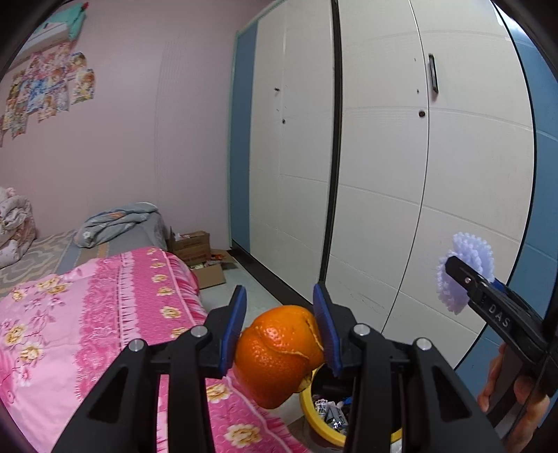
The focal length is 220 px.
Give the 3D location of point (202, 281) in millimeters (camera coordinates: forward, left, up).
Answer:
(1486, 561, -322)

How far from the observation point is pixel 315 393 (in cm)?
45.9

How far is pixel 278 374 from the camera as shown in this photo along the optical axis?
0.079 metres

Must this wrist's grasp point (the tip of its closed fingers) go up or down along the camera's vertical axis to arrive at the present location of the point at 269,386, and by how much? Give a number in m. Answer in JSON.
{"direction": "down", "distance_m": 0.032}

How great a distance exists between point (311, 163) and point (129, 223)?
3.585 ft

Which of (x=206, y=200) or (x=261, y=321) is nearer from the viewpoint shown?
(x=261, y=321)

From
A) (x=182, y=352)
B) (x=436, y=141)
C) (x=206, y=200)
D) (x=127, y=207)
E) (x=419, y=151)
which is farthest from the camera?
(x=206, y=200)

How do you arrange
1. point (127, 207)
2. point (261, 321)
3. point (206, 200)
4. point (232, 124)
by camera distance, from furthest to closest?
point (206, 200) > point (232, 124) > point (127, 207) > point (261, 321)

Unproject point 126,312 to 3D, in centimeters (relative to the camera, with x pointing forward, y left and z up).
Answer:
(41.4, 38.1, -18.7)

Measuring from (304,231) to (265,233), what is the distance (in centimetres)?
38.4

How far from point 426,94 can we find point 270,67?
37.53 inches

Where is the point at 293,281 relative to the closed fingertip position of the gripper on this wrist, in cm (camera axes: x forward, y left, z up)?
(108.7, -8.5, -22.0)

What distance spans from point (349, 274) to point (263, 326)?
83.5 centimetres

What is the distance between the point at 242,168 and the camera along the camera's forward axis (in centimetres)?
149.0

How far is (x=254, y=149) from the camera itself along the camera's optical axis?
1305 millimetres

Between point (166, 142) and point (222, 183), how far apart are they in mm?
599

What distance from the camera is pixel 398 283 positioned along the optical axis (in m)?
0.668

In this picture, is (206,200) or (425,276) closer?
(425,276)

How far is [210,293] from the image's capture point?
145.4 cm

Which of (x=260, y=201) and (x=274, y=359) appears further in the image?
(x=260, y=201)

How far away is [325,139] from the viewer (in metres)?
0.824

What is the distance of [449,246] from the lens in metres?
0.494

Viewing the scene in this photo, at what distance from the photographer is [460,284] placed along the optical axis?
0.142m

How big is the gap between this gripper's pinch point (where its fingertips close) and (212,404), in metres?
0.277

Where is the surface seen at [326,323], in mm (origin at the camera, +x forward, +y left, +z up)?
(85, -20, -37)

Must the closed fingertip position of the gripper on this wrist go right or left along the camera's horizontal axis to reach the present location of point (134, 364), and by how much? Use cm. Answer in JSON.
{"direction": "left", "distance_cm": 4.9}

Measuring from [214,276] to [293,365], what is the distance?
1.543 meters
